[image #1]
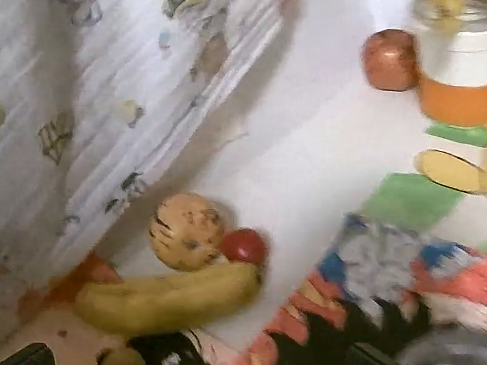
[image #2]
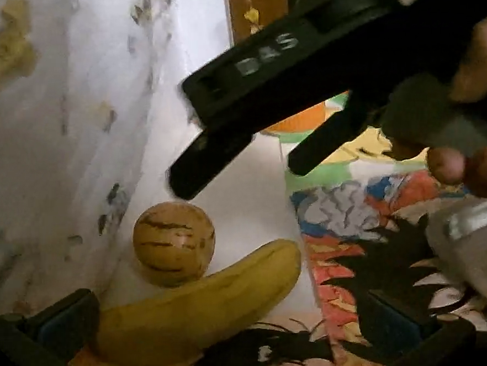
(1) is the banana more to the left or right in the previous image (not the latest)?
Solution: left
